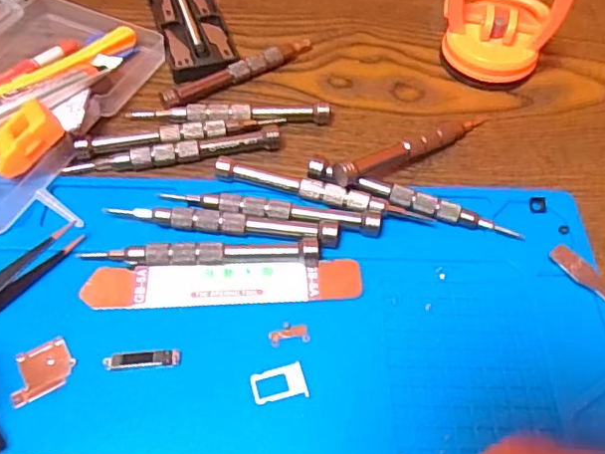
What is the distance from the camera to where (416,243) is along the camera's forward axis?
267mm

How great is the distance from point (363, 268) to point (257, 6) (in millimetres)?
200

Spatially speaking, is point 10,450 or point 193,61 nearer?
point 10,450

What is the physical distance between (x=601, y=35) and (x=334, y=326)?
274 millimetres

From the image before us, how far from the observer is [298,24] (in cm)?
36.2

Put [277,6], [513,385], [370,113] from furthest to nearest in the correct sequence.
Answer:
[277,6] > [370,113] > [513,385]

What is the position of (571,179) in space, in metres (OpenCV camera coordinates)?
(0.139, -0.024, 0.299)

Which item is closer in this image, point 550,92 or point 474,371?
point 474,371

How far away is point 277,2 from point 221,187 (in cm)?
16.0

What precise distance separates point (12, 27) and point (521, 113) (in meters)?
0.296

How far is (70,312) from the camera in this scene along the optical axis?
0.238 metres

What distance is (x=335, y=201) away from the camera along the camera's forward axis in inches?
10.58

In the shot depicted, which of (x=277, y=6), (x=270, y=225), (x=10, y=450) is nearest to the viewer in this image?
(x=10, y=450)

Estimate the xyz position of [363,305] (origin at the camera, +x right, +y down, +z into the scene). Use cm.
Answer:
(2.6, 3.4, 24.9)

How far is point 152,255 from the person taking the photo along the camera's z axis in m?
0.248

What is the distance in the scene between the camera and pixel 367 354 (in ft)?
0.775

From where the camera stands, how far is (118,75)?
318 mm

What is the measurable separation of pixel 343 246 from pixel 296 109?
0.302 ft

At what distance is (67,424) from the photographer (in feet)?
0.711

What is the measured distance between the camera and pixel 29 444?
211mm

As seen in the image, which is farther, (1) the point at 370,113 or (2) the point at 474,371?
(1) the point at 370,113

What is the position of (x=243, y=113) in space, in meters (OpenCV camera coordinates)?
(-0.031, -0.060, 0.303)

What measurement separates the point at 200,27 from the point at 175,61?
3.5 centimetres
